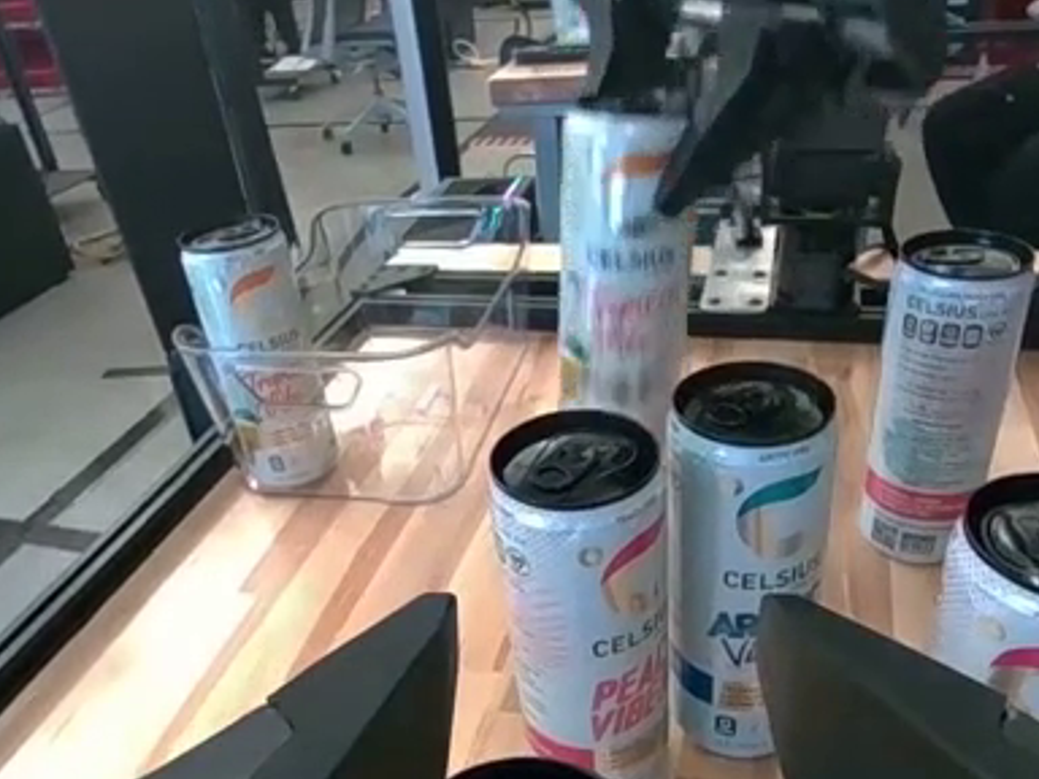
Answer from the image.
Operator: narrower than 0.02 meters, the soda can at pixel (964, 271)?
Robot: no
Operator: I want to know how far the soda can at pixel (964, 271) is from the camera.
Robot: 36.4 centimeters
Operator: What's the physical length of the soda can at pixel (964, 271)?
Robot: 16.1 centimeters
